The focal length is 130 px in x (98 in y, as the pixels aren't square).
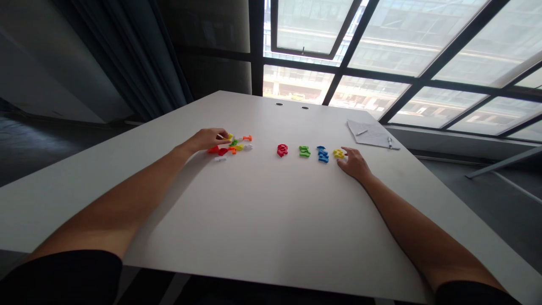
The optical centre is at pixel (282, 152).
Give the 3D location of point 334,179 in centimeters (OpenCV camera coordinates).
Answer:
(16.6, 11.4, 42.0)

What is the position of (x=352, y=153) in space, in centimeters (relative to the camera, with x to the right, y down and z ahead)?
(25.0, 0.5, 46.9)

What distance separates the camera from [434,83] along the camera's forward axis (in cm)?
133.1

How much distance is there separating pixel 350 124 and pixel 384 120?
132.8 cm

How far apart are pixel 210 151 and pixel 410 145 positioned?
227.1cm

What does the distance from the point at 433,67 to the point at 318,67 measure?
1076 mm

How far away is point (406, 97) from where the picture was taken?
4.902 ft

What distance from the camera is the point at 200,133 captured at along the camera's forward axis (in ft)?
1.303

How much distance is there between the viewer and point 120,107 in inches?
64.67

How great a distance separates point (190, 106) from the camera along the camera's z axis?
0.750m

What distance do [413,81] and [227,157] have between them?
2.001m

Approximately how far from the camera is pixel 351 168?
44.6cm

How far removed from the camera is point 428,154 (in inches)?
72.81

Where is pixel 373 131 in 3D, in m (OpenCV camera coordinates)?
(0.545, -0.166, 0.785)

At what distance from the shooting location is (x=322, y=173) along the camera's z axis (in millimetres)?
437

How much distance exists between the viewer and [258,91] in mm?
1539
